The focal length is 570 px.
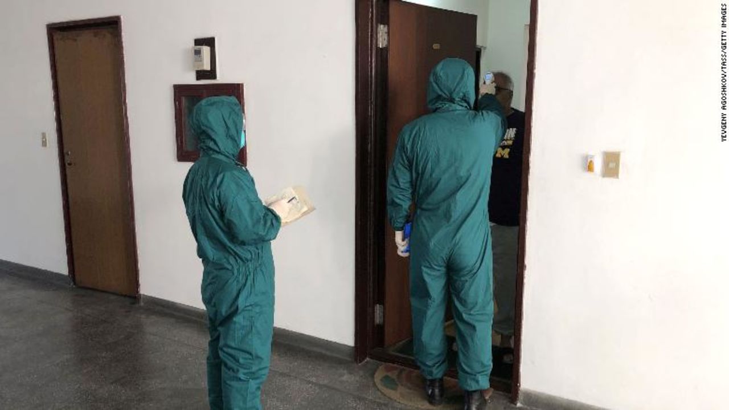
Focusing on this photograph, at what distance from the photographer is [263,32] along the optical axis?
3.01 metres

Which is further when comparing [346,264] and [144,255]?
[144,255]

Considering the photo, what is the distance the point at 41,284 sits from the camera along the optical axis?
14.1 feet

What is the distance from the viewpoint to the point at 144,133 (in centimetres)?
357

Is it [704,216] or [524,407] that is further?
[524,407]

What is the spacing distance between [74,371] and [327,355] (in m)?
1.27

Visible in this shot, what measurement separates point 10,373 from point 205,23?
6.83 ft

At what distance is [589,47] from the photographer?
2150 mm

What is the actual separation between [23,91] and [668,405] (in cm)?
448

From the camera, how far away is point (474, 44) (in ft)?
10.8

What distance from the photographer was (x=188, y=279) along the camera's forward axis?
11.6 ft

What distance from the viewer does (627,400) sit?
2.27 m

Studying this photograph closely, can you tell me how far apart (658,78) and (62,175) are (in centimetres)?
381

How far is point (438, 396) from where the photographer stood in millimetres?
2533

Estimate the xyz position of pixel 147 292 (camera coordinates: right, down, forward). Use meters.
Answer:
(-1.43, 0.57, 3.78)

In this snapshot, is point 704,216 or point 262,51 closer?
point 704,216

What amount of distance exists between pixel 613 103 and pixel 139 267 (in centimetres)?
303

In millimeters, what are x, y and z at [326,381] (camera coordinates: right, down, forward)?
(-183, 849, 2766)

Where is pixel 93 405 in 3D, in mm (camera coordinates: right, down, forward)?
(-1204, 890, 2545)

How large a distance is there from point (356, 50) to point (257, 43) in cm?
62

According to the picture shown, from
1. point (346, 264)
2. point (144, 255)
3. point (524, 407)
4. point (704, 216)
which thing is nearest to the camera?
point (704, 216)

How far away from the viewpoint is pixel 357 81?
2732 millimetres

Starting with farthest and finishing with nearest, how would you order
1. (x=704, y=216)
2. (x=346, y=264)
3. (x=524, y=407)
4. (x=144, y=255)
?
(x=144, y=255) → (x=346, y=264) → (x=524, y=407) → (x=704, y=216)
